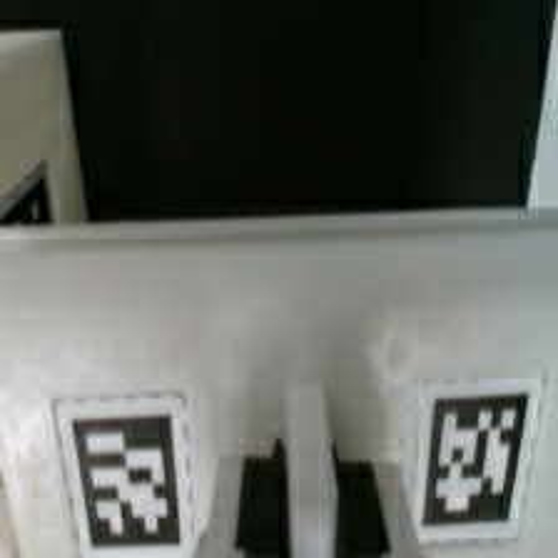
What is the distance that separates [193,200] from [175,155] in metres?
0.010

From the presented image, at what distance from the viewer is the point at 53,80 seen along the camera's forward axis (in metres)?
0.114

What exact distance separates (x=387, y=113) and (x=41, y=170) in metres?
0.103

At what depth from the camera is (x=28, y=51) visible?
0.341ft

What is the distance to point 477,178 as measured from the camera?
0.132m

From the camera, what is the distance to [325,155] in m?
0.130

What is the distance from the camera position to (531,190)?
0.133 metres

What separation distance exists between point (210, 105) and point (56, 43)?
0.150ft

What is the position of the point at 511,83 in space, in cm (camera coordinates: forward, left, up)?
(12.5, -7.2, 3.4)

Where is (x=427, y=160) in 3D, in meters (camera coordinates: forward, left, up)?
(0.131, -0.048, 0.021)

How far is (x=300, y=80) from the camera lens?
0.408 feet

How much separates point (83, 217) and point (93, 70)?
0.028 meters

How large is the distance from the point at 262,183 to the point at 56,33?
0.218ft

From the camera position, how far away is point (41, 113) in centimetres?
10.8

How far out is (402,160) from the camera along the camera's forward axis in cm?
13.1

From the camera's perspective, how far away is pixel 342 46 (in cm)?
12.2

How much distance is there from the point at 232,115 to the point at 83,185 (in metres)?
0.052

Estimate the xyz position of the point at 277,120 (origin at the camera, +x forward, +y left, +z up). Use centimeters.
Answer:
(12.7, 0.2, 2.8)
